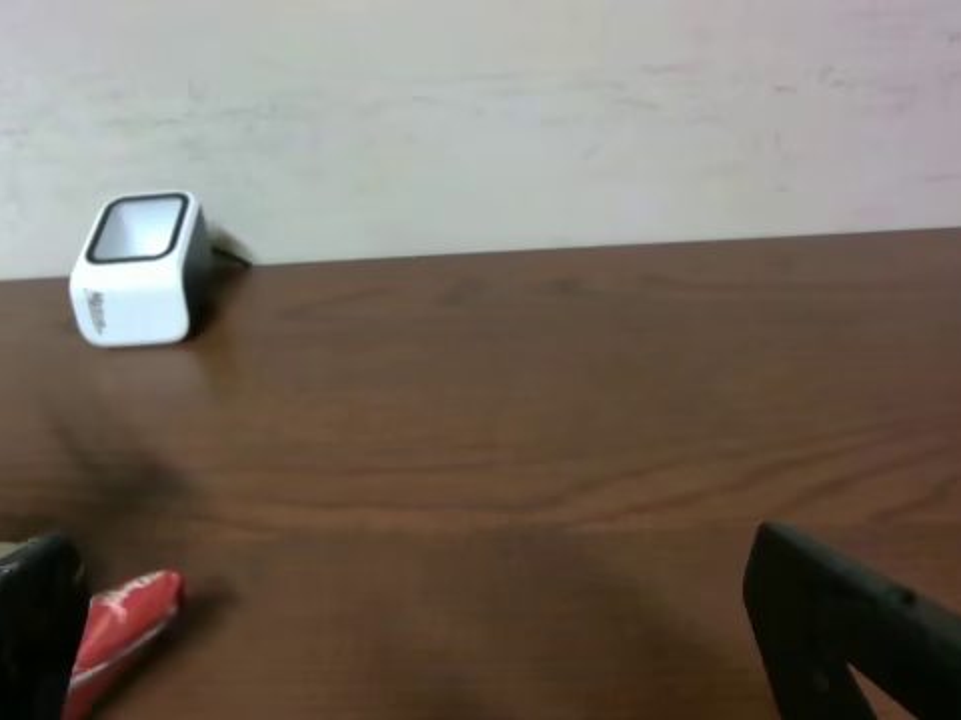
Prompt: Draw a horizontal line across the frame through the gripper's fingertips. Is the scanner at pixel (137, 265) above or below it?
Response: In the frame, the scanner at pixel (137, 265) is above the gripper's fingertips.

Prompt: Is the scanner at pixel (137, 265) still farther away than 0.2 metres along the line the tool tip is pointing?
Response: yep

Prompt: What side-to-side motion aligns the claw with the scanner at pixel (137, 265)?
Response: Lining my fingers up with the scanner at pixel (137, 265) takes a sideways move of 7.7 inches left.

